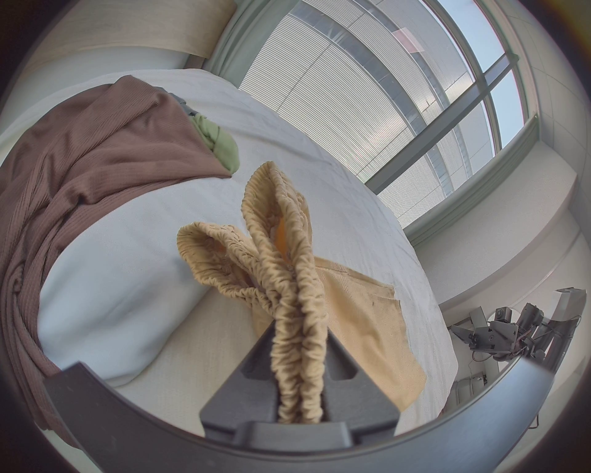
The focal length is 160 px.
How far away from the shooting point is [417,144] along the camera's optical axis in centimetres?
101.8

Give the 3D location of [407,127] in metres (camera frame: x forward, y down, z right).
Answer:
(0.968, -0.892, 0.916)

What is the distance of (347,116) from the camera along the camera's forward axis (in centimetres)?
94.0

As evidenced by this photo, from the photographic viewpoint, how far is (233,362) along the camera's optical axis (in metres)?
0.112

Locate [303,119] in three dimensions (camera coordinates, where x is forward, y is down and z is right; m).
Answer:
(0.962, -0.823, 0.066)

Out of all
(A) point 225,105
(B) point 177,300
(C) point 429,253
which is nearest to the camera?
(B) point 177,300

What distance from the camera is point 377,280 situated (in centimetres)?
36.2

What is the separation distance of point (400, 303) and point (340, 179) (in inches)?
21.93

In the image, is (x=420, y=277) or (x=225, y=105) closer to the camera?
(x=225, y=105)

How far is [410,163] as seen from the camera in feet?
3.582

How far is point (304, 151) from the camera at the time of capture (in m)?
0.596

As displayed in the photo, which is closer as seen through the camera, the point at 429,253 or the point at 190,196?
the point at 190,196

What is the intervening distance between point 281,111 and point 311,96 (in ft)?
0.739

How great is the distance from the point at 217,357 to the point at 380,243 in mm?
582

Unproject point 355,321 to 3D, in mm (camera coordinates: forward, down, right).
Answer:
(209, 124, 90)

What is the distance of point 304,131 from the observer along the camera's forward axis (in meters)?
1.029

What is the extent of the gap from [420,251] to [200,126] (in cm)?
224.4

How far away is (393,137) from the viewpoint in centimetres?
103.8

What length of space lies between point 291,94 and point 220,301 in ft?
3.981

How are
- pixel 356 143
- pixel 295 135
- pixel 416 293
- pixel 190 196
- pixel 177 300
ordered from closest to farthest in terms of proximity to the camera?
pixel 177 300 < pixel 190 196 < pixel 416 293 < pixel 295 135 < pixel 356 143

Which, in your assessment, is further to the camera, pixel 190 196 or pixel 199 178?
pixel 199 178

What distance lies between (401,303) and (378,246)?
19.9cm

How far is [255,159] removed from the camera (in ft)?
1.051
